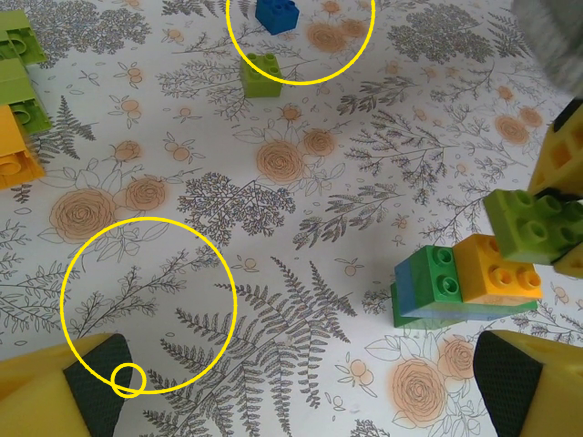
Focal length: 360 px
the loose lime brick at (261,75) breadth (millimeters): 36
